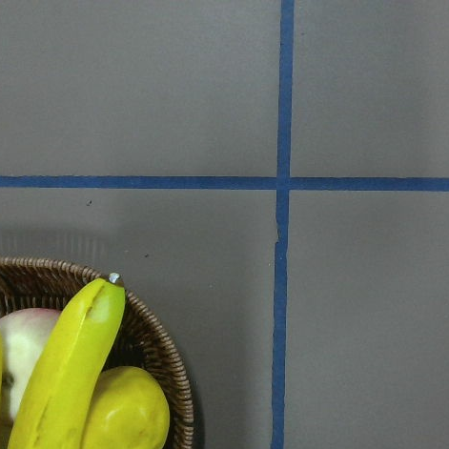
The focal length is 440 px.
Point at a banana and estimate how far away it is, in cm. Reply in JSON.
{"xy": [53, 407], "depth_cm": 25.7}
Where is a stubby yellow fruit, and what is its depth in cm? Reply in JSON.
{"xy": [128, 418], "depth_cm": 28.3}
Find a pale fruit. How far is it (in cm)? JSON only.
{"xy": [27, 328], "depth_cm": 29.7}
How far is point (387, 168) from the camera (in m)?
0.34
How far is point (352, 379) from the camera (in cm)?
34.3
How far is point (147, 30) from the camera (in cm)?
35.5
